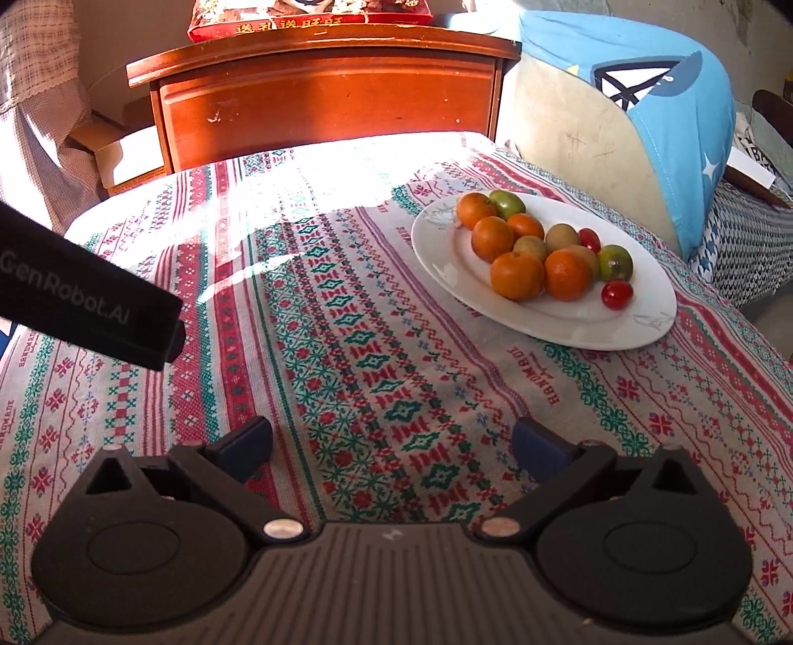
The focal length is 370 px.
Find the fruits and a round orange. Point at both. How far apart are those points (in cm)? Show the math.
Fruits: at (540, 251), depth: about 21.6 cm
Round orange: at (517, 276), depth: about 19.7 cm
Difference in the image plane: about 3.1 cm
Depth difference = 21.6 - 19.7 = 1.9 cm
Distance = sqrt(difference in the image plane^2 + depth difference^2) = sqrt(3.1^2 + 1.9^2) = 3.6 cm
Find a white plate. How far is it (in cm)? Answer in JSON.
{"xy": [640, 333], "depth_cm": 18.0}
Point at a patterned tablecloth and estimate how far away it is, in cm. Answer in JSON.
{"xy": [347, 348], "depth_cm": 18.7}
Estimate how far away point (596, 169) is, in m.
0.333
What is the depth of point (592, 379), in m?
0.171
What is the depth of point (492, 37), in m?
0.347
